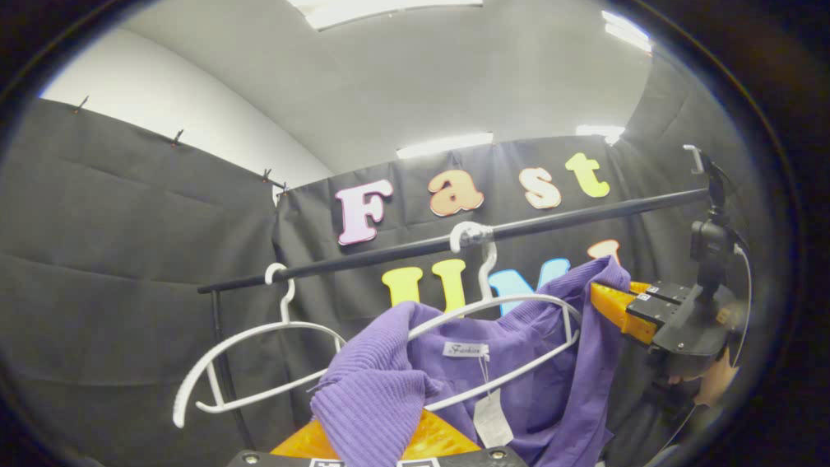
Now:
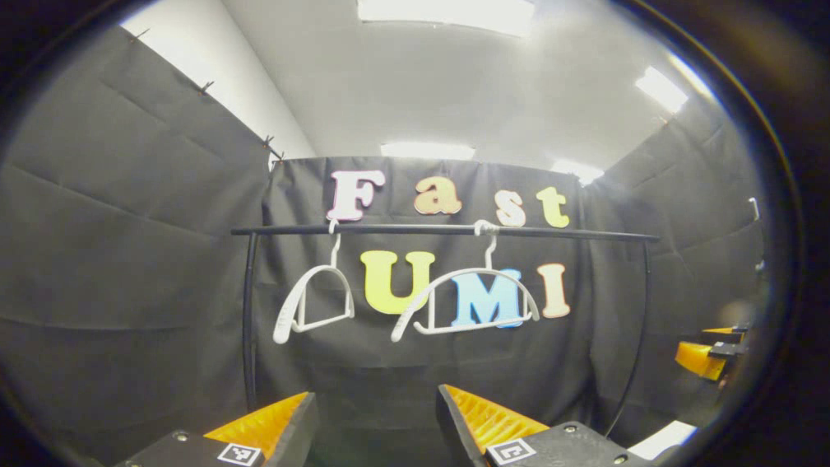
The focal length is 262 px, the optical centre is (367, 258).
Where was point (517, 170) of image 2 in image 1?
[535, 143]
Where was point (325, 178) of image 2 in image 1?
[330, 200]
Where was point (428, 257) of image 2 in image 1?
[458, 264]
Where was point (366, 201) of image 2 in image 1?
[377, 216]
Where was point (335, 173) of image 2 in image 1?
[339, 193]
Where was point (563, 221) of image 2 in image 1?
[603, 188]
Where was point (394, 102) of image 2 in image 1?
[391, 104]
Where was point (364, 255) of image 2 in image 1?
[386, 276]
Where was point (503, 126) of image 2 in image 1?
[508, 100]
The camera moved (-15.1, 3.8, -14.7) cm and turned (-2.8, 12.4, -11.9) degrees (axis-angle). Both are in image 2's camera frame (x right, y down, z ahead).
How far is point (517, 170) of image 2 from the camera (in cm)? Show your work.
Match in image 1: (535, 143)
Lens distortion: too large to triangulate
Depth by eye ≈ 126.5 cm
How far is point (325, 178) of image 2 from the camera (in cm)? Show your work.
Match in image 1: (330, 200)
Lens distortion: too large to triangulate
Depth by eye ≈ 140.1 cm
